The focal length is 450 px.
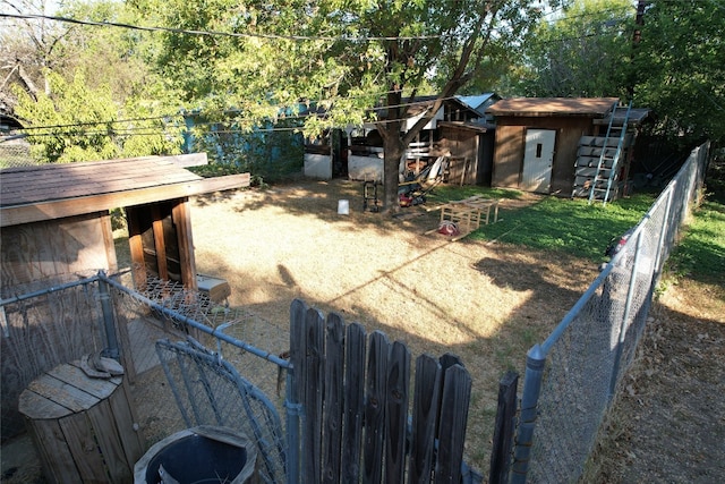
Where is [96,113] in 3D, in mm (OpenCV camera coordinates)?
(-5673, -2734, 9664)

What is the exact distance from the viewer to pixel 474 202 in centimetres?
1187

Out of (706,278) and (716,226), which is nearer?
(706,278)

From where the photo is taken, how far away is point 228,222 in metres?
12.3

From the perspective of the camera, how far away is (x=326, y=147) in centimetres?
1931

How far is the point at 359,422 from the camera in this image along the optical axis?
2.09 metres

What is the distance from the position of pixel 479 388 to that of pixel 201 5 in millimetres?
8435

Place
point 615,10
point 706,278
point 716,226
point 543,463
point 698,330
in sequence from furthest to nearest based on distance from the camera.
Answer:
point 615,10
point 716,226
point 706,278
point 698,330
point 543,463

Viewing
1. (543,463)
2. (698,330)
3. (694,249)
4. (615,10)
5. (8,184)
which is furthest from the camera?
(615,10)

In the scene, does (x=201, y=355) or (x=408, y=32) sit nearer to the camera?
(x=201, y=355)

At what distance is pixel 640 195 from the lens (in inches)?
606

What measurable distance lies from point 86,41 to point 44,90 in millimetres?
3079

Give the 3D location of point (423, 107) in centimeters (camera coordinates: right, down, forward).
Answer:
(218, -485, 1630)

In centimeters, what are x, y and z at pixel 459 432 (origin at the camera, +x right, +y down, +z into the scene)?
(37, 72, 171)

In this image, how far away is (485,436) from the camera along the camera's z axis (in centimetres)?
414

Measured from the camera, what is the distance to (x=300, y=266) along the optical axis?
8.76 metres

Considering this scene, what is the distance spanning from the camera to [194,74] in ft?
44.4

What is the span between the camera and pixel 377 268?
8.62 meters

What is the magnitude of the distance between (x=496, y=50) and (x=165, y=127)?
858cm

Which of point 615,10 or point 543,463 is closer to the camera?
point 543,463

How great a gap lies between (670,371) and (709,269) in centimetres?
401

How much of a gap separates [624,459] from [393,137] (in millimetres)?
10127

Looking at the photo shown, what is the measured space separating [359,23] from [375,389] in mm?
9306
